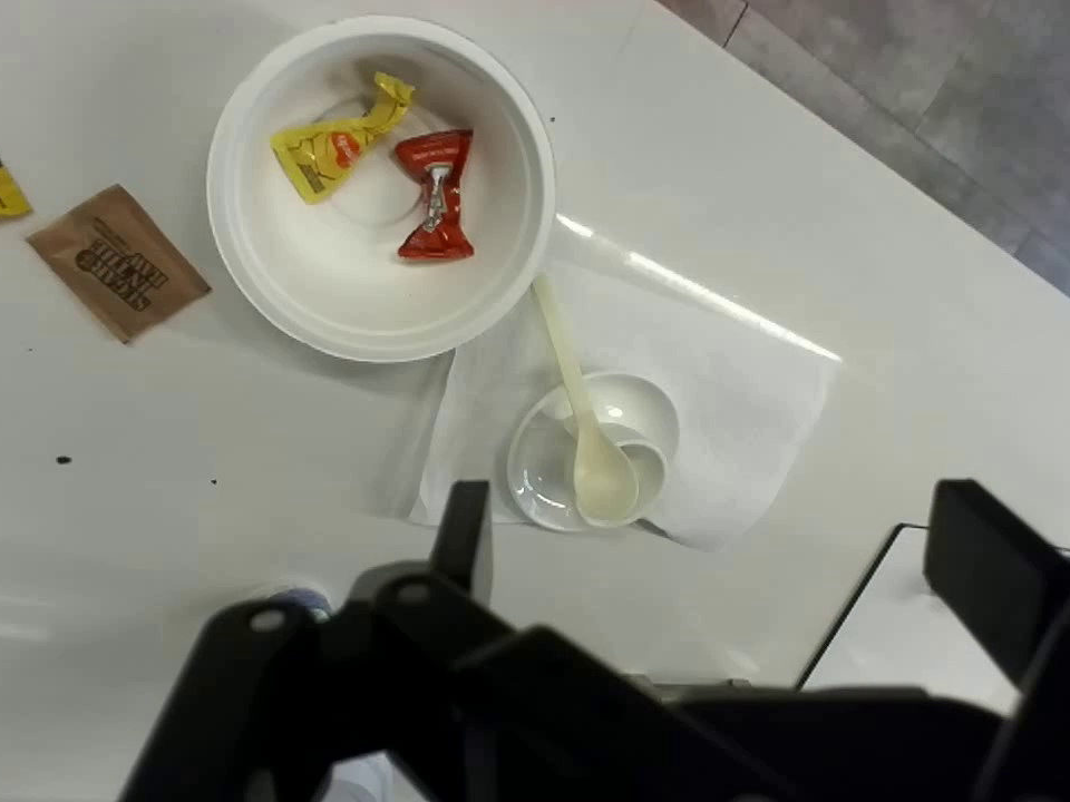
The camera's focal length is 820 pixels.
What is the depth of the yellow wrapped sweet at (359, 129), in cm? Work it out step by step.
Actual span ≈ 6.8 cm
Edges: (287, 174), (412, 98)
Apparent span = √((412 − 287)² + (174 − 98)²) = 146 px
Depth = focal length × actual span ÷ apparent span = 820 × 6.8 ÷ 146 = 38.2 cm
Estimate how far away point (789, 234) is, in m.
0.51
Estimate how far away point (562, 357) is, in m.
0.46
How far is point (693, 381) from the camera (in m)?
0.54
